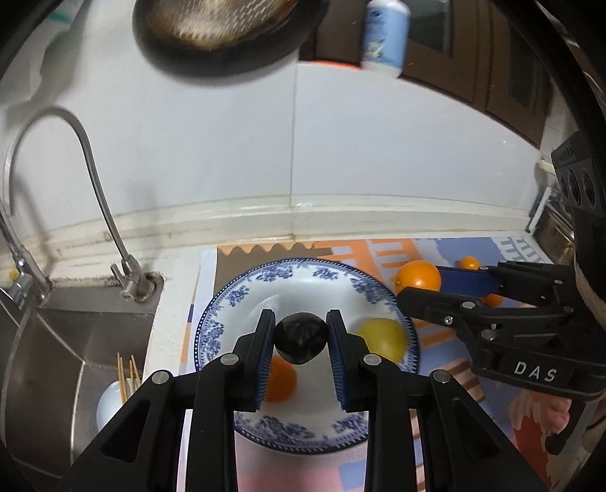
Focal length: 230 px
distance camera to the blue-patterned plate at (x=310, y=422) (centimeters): 15.1
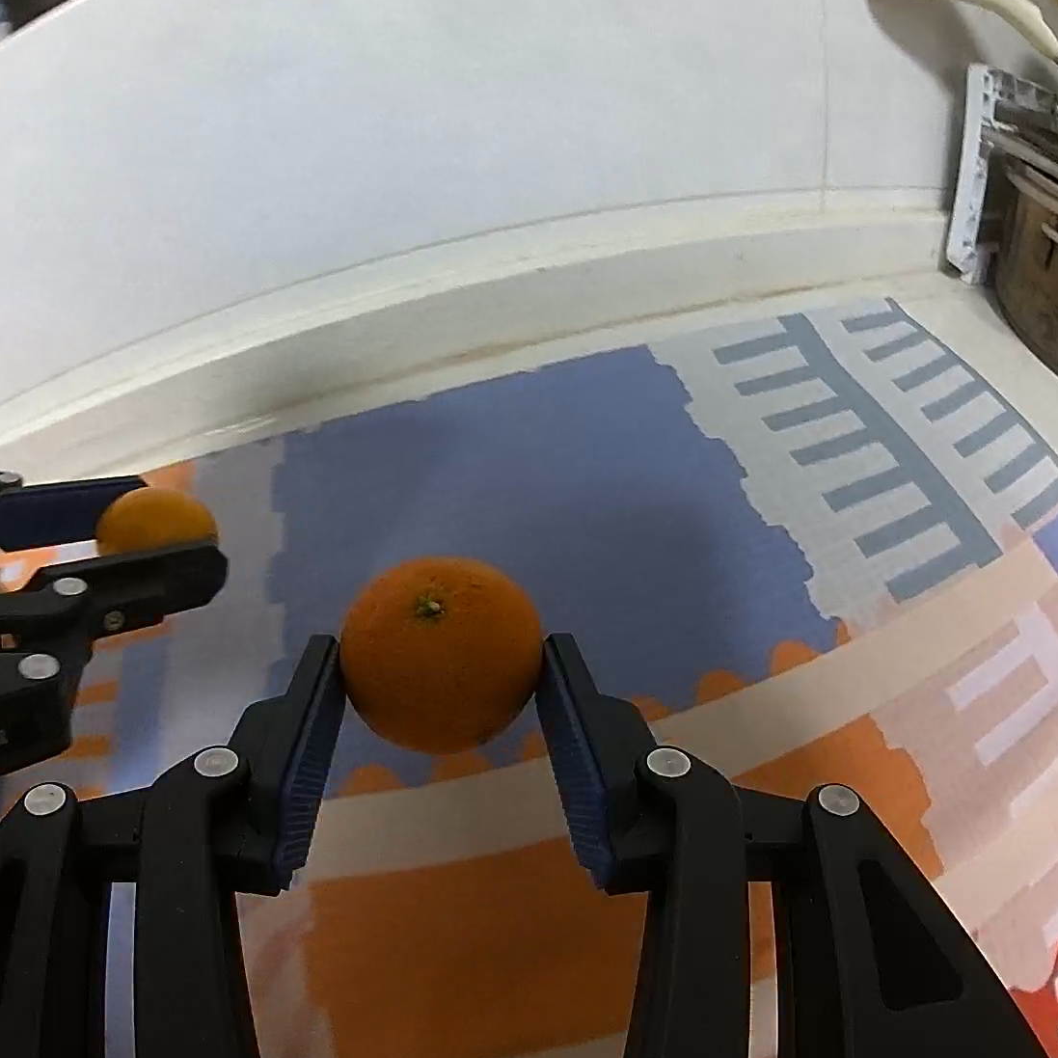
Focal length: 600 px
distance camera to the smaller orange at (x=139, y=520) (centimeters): 14.5
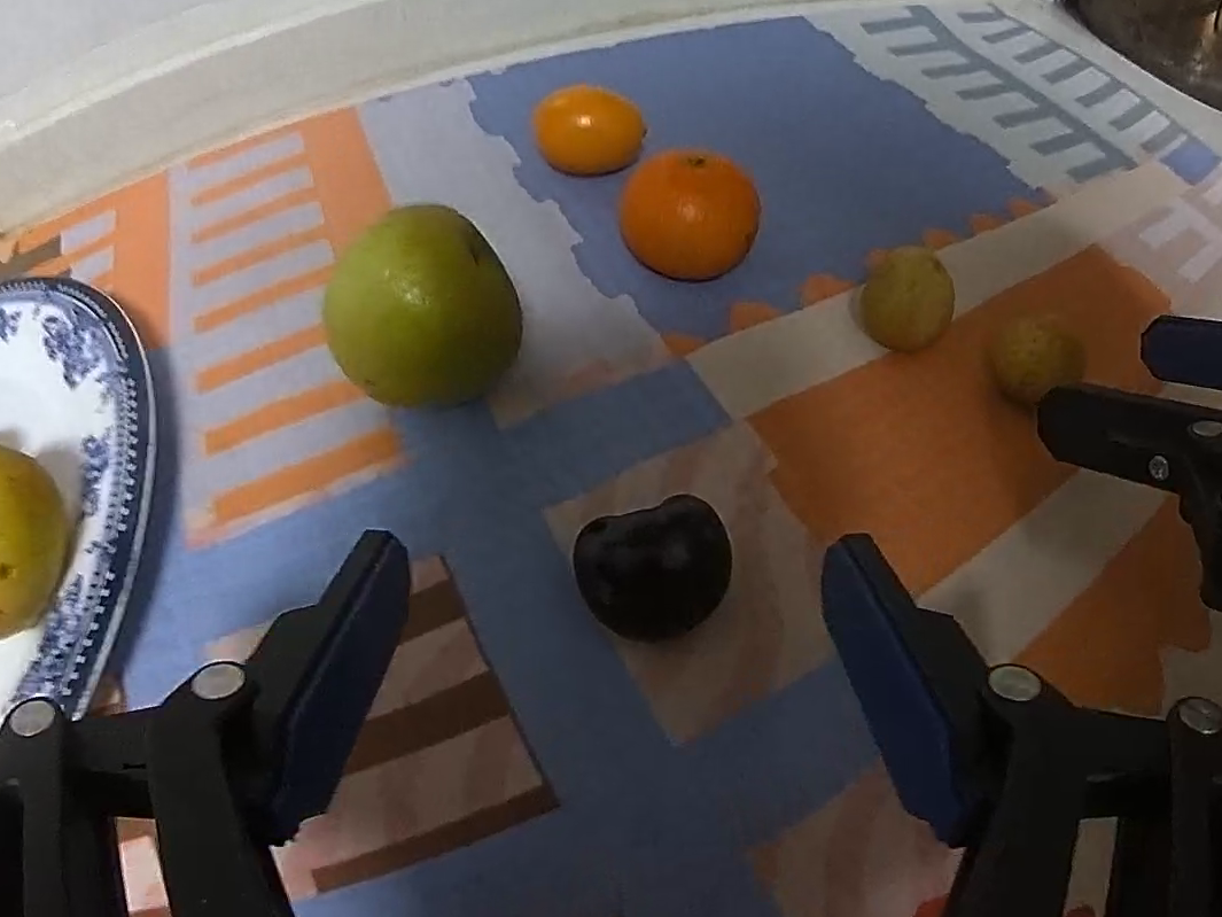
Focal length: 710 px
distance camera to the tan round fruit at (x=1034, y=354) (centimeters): 16.6
